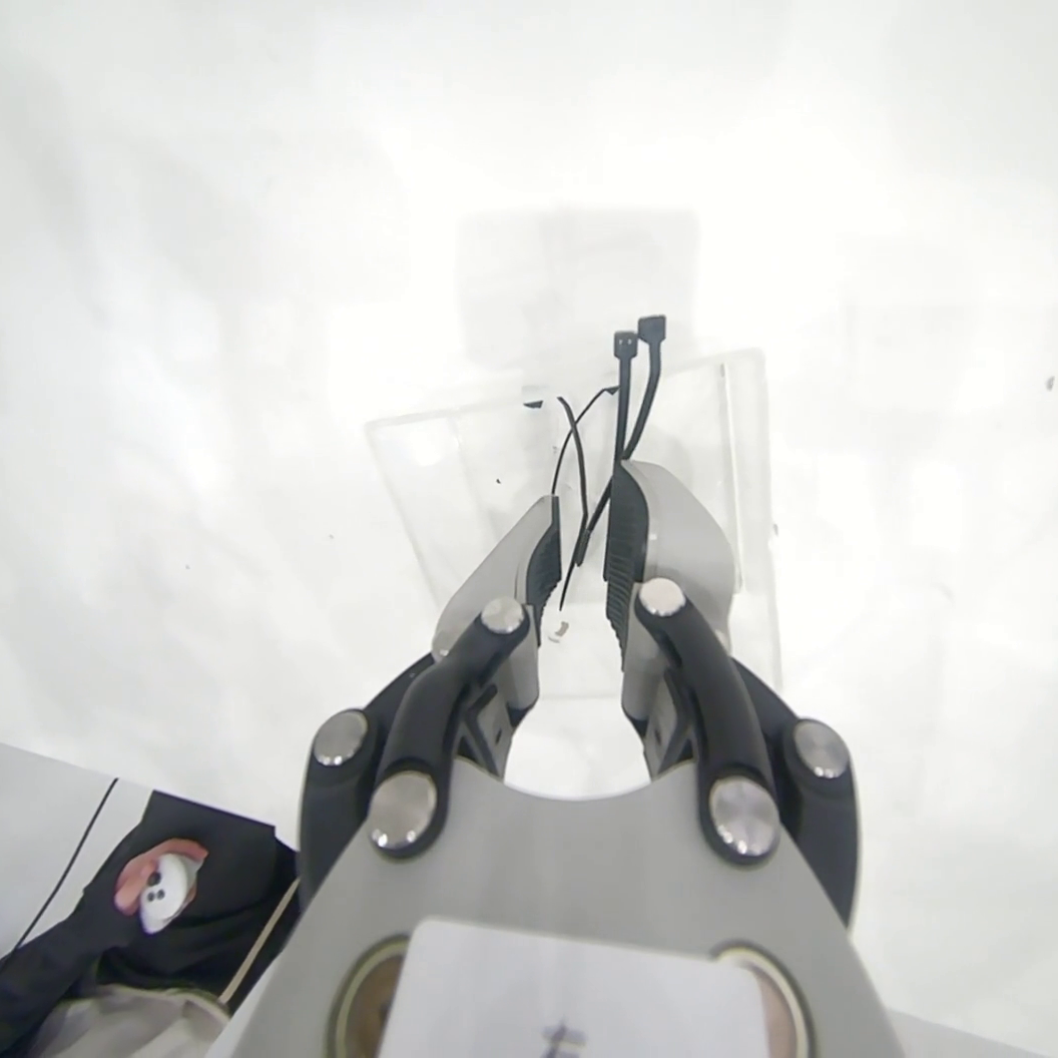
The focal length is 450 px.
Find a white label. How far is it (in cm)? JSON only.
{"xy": [474, 993], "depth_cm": 4.2}
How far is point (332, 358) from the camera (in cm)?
14.5
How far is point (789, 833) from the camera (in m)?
0.060
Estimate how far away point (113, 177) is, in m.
0.133
